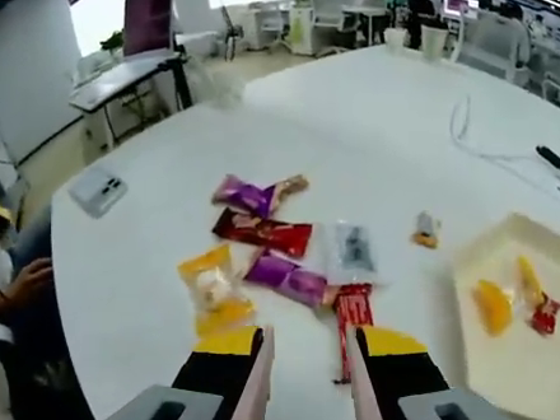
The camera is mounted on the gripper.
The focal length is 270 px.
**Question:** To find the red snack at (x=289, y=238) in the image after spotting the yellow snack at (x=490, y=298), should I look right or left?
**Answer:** left

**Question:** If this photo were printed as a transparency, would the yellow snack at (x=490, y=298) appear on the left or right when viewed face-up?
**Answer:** right

